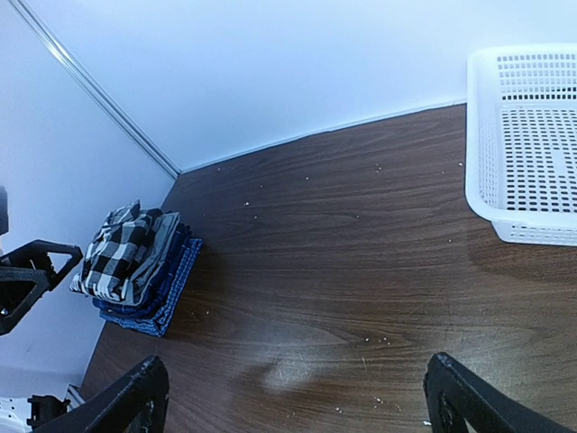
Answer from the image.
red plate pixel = Not in frame.
the stacked shirts camera distance (cm) = 50.4
